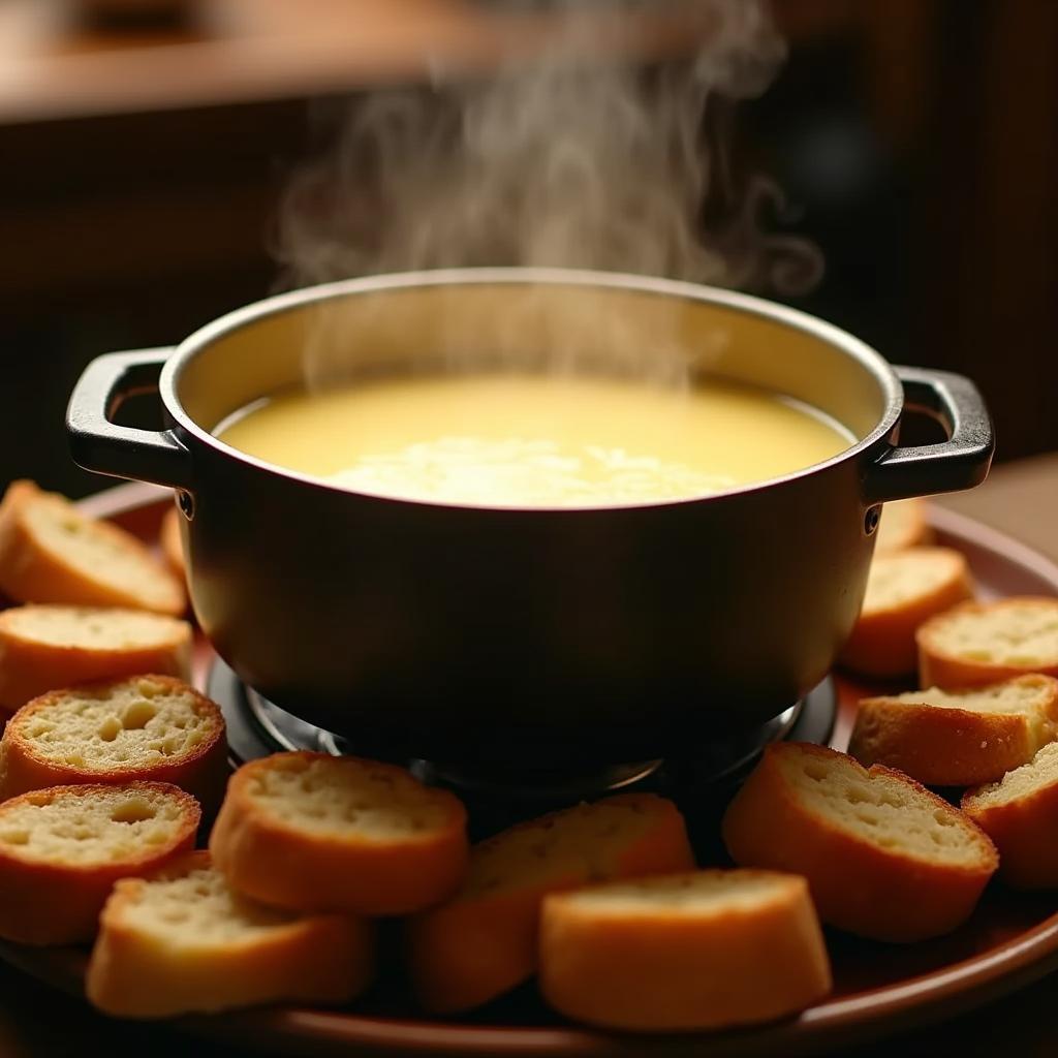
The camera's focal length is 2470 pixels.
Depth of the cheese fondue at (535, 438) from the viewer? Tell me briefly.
The range from the camera to the cheese fondue at (535, 438) is 30.5 inches.

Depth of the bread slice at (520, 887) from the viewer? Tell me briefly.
The range from the camera to the bread slice at (520, 887) is 22.7 inches.

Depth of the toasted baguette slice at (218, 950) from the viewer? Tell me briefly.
The range from the camera to the toasted baguette slice at (218, 950) is 21.9 inches.

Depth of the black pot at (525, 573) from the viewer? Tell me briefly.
The range from the camera to the black pot at (525, 573) is 23.3 inches.

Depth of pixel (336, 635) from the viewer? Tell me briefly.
The range from the camera to pixel (336, 635) is 24.1 inches.

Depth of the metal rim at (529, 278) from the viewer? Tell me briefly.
The range from the camera to the metal rim at (529, 278) is 30.1 inches.

